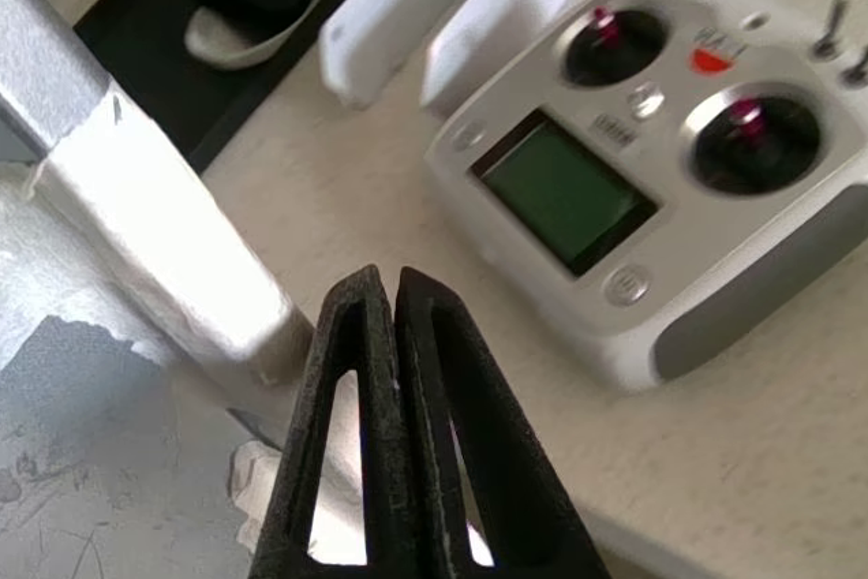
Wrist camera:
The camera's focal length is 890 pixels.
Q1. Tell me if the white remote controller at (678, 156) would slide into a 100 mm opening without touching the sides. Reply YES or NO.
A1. NO

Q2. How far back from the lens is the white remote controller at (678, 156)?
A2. 373 mm

